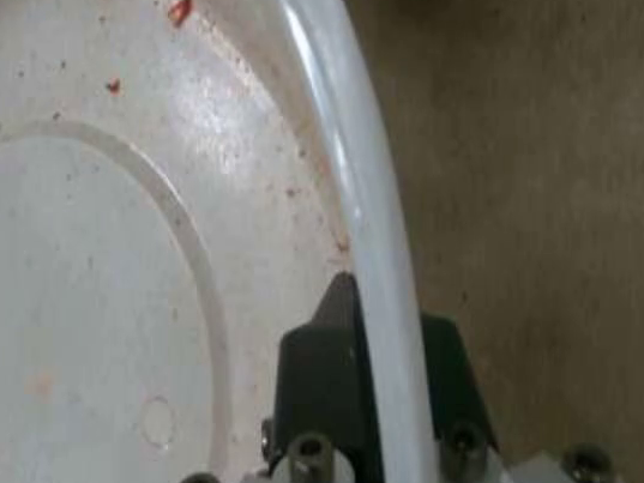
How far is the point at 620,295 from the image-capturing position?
65.2cm

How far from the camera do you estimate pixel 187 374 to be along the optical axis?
186 millimetres

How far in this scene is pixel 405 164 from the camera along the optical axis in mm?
713

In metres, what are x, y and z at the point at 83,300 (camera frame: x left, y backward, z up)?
(0.080, -0.193, -0.015)

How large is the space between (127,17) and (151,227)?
51mm

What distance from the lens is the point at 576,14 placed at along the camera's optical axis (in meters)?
0.65

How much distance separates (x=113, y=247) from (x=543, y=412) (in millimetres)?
605

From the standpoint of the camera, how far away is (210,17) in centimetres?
18.2

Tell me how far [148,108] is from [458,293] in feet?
1.84

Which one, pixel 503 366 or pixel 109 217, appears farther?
pixel 503 366

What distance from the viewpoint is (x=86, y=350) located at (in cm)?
19.2

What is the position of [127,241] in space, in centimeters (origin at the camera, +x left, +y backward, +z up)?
(6.4, -19.1, 0.0)

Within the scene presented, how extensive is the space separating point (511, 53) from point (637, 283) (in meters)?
0.24

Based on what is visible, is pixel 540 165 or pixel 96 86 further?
pixel 540 165

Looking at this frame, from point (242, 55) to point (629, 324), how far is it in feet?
1.99

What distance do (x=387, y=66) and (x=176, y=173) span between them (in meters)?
0.56

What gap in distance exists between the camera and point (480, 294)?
2.268 feet

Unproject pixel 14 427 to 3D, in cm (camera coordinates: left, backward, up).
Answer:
(10.5, -19.7, -4.8)

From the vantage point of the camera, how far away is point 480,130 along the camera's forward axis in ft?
2.24

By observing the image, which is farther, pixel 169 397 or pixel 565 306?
pixel 565 306

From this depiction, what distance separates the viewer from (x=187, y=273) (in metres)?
0.19
